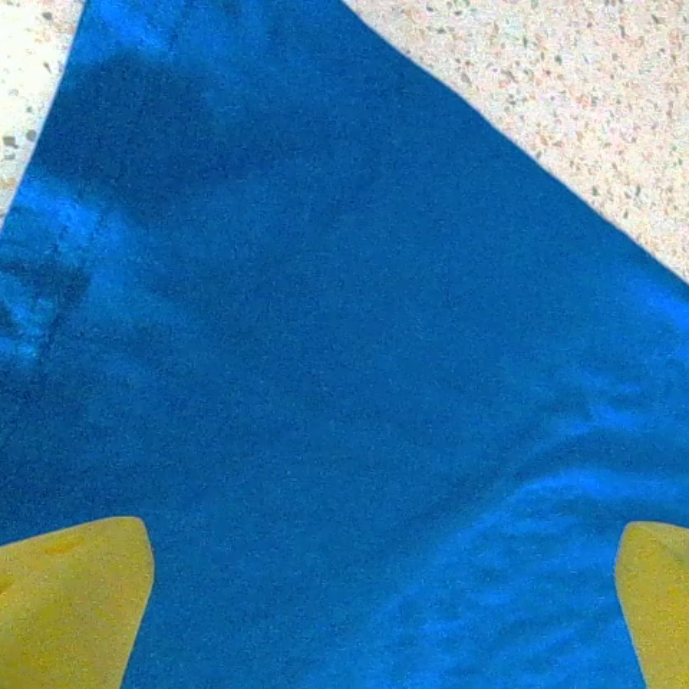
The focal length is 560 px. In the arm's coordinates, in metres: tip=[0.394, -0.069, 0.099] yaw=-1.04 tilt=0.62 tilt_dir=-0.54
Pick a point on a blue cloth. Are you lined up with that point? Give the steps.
Blue cloth: at (293, 322)
Spot straight below the gripper: (233, 415)
Gap right in the image ≈ 0.019 m
Gap up in the image ≈ 0.026 m
Image right, in the arm's axes = (cos(yaw), sin(yaw)) = (cos(-1.04), sin(-1.04)) = (0.506, -0.862)
Image up, in the arm's axes = (-sin(yaw), cos(yaw)) = (0.862, 0.506)
Move = gap right · image right + gap up · image up = 0.019 · (0.506, -0.862) + 0.026 · (0.862, 0.506) = (0.032, -0.003) m
New position = tip + move = (0.394, -0.069) + (0.032, -0.003) = (0.426, -0.072) m
Distance to move = √(0.032² + (-0.003)²) = 0.032 m
Lined up (within 0.02 m)? 0.032 ≥ 0.02, so no
